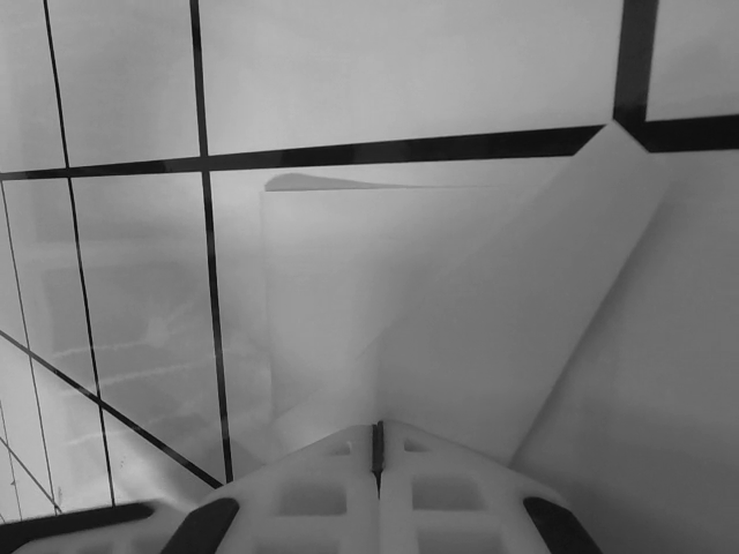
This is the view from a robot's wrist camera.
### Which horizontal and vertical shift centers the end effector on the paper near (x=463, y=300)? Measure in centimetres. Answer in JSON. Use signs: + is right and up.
{"right_cm": 1.4, "up_cm": 3.5}

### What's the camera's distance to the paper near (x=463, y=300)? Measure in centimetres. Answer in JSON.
{"result_cm": 7.7}

